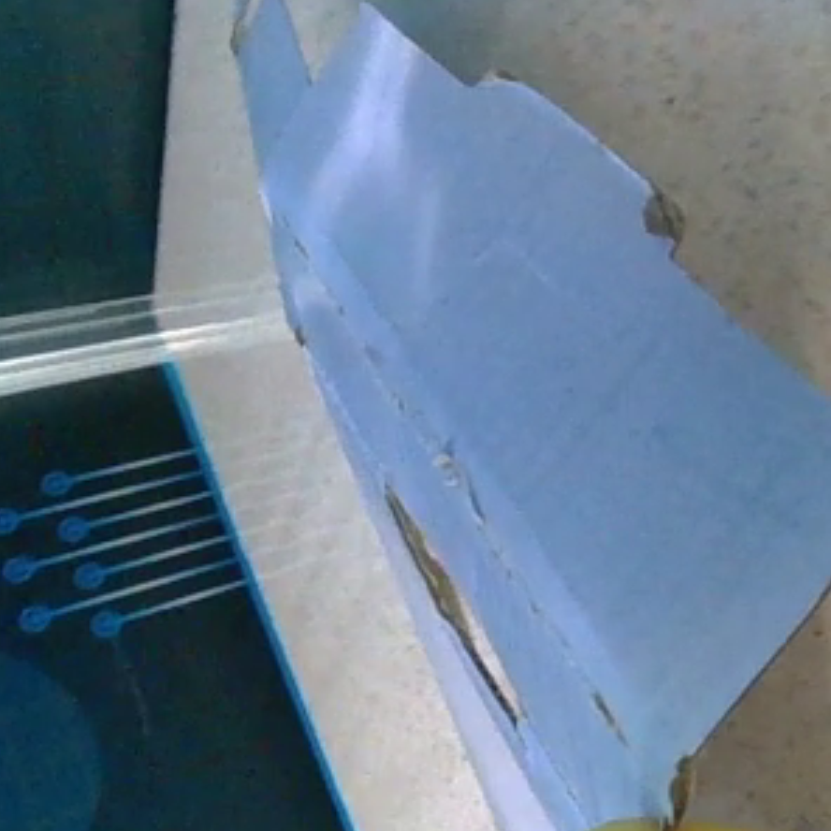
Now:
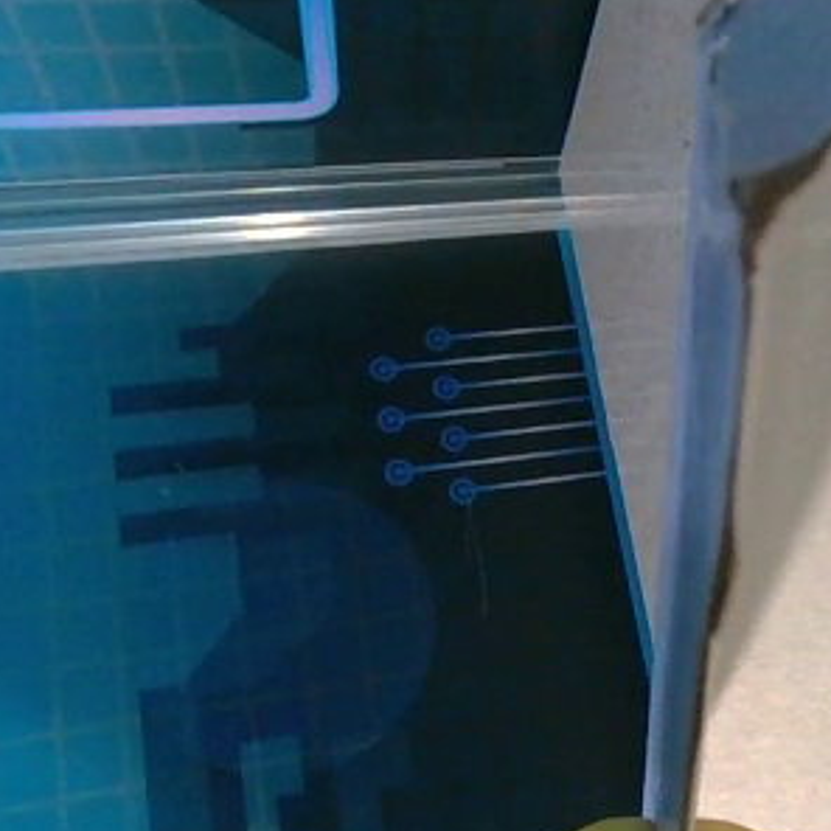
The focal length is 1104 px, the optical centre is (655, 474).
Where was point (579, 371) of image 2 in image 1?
[204, 492]
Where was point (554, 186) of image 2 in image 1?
[151, 324]
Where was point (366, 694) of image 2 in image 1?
out of view
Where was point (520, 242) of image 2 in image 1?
[126, 380]
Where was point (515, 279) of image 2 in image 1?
[125, 415]
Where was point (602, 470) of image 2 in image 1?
[241, 580]
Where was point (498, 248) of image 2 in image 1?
[104, 388]
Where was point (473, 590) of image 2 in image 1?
[131, 717]
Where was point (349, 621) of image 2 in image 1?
[5, 774]
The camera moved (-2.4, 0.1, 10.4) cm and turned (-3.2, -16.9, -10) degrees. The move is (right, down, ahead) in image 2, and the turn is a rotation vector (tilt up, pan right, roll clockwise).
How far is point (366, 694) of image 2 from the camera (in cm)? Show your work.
In image 1: out of view, so can't triangulate
Depth by eye ≈ 67.1 cm
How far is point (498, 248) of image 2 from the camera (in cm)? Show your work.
In image 1: (104, 388)
Lens distortion: small
With the camera's turn undone = (104, 388) rotated by (3.2, 16.9, 10) degrees = (490, 276)
Disparity in y = 276 - 248 = 28 px
Pixels from centre = 276 - 474 = -198 px
Depth = (focal length × move down - pixels from centre × move ahead) / disparity = (1104 × 0.1 - (-198) × 10.4) / 28 = (110.4 - (-2059.2)) / 28 = 2169.6 / 28 = 77.5 cm
